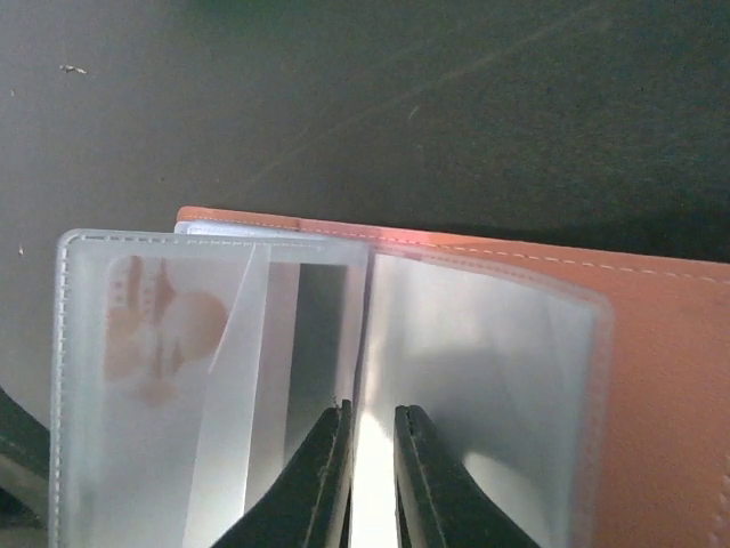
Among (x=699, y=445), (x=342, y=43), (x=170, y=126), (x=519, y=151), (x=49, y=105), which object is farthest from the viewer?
(x=49, y=105)

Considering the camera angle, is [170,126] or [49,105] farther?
[49,105]

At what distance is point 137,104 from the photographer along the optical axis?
191 mm

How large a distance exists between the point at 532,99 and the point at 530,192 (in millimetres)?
18

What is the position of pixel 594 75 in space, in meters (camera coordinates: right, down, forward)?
(0.042, -0.036, 0.080)

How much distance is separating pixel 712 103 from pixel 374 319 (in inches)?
2.73

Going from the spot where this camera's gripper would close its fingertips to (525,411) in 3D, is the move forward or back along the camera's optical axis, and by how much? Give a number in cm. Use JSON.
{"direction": "back", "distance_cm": 1.8}

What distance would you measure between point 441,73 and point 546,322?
0.196 feet

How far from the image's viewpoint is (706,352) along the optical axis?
6.5 cm

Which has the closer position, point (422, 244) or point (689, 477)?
point (689, 477)

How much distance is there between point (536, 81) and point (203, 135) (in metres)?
0.117

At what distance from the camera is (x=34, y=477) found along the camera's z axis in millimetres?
80

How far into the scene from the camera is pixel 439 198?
100 mm

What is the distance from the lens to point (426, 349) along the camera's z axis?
0.089 metres

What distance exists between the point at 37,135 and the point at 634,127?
32.6 cm

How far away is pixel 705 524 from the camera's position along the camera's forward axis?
6.6 centimetres

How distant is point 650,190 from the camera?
0.074m

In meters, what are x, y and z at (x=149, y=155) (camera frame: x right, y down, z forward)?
(-0.087, -0.049, 0.183)

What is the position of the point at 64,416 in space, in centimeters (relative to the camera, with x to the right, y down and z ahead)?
(-4.7, 2.2, 7.0)

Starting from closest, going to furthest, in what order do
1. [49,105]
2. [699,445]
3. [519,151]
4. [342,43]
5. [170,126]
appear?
[699,445] → [519,151] → [342,43] → [170,126] → [49,105]

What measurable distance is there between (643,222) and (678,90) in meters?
0.022

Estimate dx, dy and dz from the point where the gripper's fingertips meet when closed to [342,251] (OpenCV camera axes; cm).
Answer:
(-0.7, -3.8, 0.3)

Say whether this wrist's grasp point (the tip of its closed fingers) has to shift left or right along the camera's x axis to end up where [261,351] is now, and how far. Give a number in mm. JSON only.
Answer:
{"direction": "left", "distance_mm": 23}

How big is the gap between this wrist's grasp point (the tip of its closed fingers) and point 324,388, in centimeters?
1.4

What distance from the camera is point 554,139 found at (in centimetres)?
8.4

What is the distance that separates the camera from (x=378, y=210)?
0.362 feet

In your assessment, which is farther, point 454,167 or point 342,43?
point 342,43
